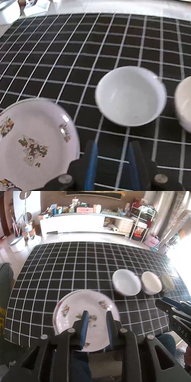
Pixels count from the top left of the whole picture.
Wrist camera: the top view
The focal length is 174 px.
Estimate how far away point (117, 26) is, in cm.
48.1
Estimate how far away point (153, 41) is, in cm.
43.5
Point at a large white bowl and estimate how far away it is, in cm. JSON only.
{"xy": [129, 104], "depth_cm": 31.5}
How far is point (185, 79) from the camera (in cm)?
28.7
